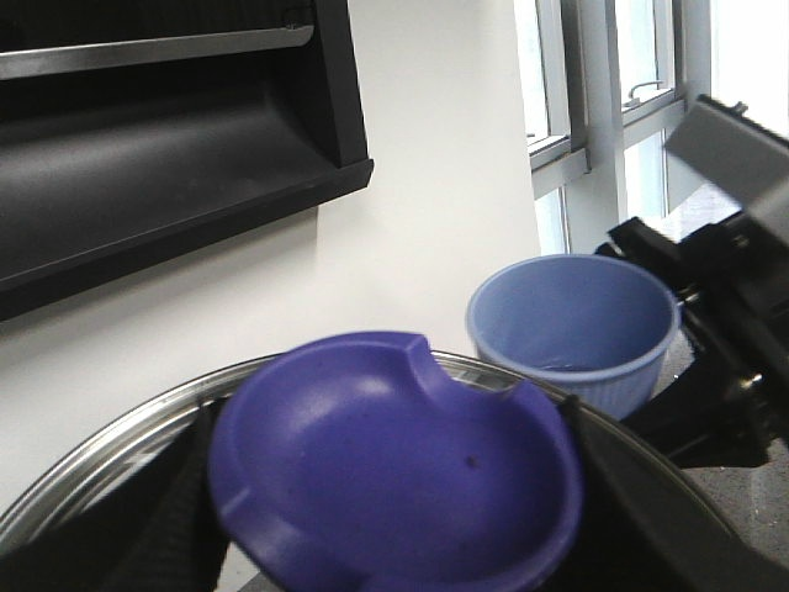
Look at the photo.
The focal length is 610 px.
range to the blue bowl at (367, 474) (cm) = 9.5
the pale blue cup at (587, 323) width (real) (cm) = 8.2
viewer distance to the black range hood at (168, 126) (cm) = 41.5
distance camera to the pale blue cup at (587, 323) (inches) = 11.4
